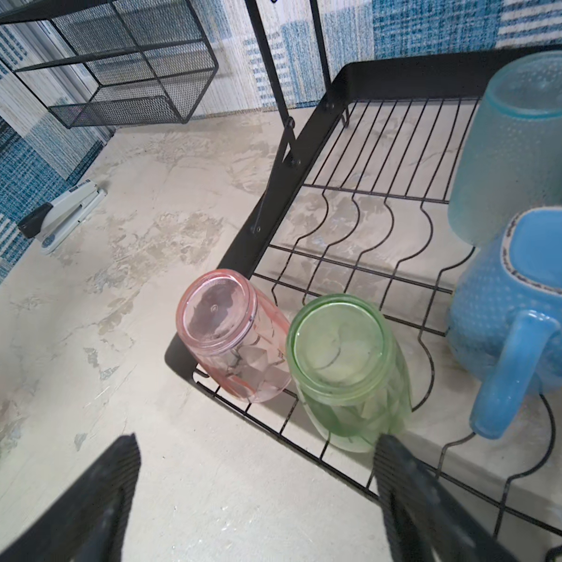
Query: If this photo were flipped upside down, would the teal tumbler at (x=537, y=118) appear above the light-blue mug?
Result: no
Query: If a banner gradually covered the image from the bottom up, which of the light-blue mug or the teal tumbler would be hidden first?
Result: the light-blue mug
